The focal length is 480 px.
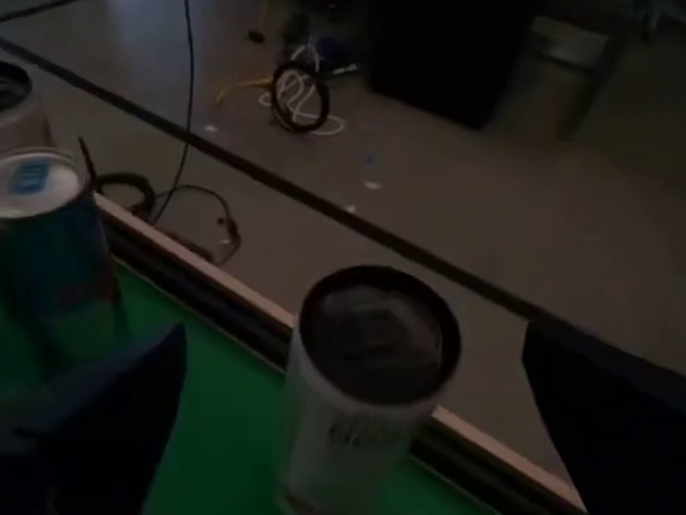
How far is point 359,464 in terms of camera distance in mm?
175

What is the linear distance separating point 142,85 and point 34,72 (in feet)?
1.686

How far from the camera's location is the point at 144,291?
0.338 meters

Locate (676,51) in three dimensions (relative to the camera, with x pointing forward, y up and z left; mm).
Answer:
(3317, 1349, -2176)

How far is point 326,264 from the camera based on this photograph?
5.082ft

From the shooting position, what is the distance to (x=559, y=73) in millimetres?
2780

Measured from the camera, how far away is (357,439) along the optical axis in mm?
159

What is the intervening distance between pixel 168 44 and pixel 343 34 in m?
0.973

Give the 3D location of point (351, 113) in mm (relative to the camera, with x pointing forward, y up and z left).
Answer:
(2232, 672, -36)

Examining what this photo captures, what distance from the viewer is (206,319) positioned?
0.331 m

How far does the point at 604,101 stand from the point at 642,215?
0.981 metres

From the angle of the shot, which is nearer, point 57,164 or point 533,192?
point 57,164

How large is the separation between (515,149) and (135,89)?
1752 millimetres

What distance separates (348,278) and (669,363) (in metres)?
1.649

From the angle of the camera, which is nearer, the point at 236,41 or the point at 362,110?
the point at 362,110

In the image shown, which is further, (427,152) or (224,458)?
(427,152)

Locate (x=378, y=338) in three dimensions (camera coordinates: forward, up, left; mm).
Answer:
(159, -27, -11)

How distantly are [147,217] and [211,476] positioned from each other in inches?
56.09

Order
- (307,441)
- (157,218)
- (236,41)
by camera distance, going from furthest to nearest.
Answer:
(236,41) > (157,218) > (307,441)

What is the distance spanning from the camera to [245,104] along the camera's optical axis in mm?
2149

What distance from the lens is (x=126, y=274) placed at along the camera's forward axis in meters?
0.347

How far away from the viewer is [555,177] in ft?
6.880

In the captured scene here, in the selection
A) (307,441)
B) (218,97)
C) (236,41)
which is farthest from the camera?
(236,41)
